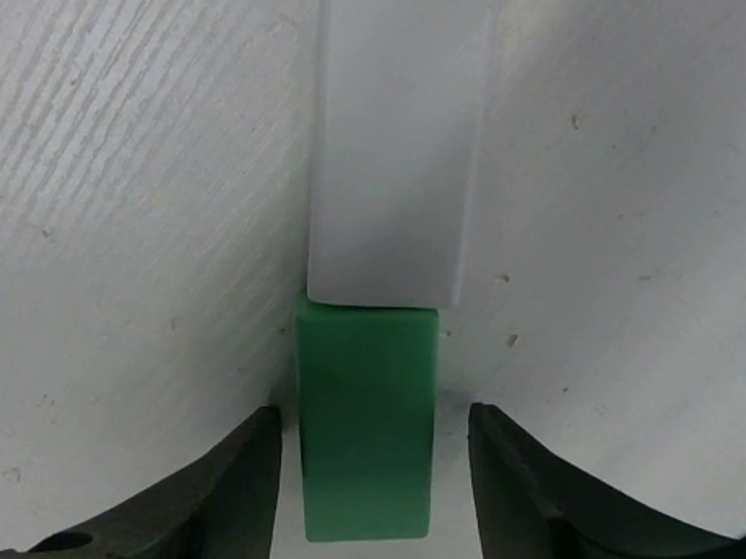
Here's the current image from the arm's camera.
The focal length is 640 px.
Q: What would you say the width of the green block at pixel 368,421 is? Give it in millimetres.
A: 29 millimeters
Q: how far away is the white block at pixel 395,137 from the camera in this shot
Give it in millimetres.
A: 124 millimeters
